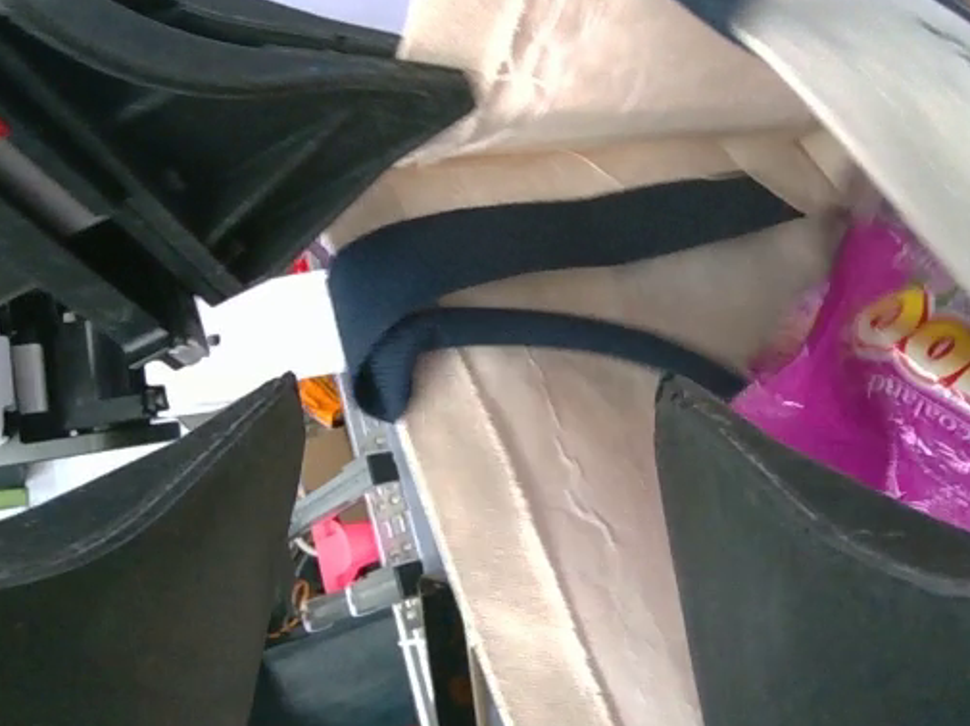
Along the approach vector, what's the offset from the TCP to the purple snack packet? [mm] Answer in JSON.

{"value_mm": 48}

From the tips of the fingers, how far is it to the tote? [mm] Answer in JSON.

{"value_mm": 93}

Should the jaws be shifted right to match up with the purple snack packet? Answer in JSON.

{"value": true}

